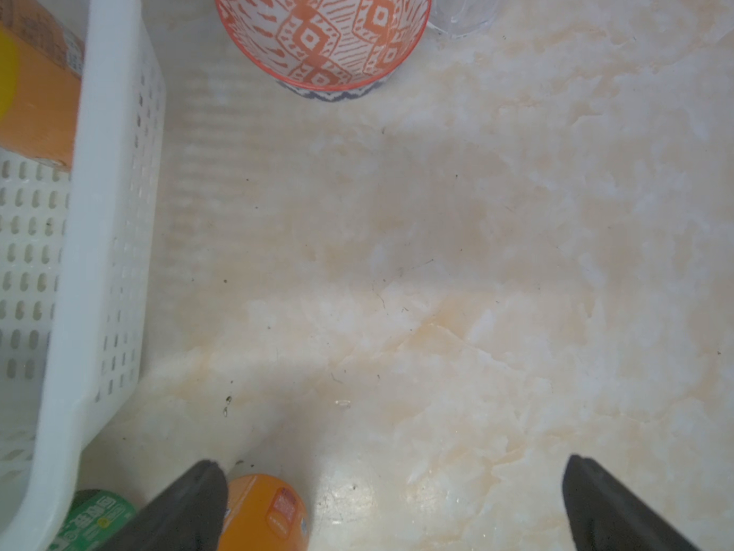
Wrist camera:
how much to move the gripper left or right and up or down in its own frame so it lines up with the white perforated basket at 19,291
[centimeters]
You'd move 22.5 cm to the left and 2.2 cm down.
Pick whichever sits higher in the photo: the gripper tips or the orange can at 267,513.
In the photo, the gripper tips appear higher than the orange can at 267,513.
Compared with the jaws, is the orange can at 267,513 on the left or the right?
Pretty sure it's left.
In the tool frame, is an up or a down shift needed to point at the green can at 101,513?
To aim directly at the green can at 101,513, the end effector must shift, in its own frame, down.
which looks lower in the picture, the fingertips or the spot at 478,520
In the picture, the spot at 478,520 appears lower than the fingertips.
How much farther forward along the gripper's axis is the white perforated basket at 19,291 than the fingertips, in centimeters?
Roughly 11.6 cm.
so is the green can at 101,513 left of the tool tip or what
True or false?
True
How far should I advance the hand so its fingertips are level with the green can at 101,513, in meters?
0.050 m ahead.
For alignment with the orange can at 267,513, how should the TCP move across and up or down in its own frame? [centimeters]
The alignment correction needed for the orange can at 267,513 in the gripper's own frame is 6.8 cm to the left and 10.3 cm down.
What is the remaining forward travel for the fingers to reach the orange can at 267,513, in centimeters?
Close to 4.7 cm.
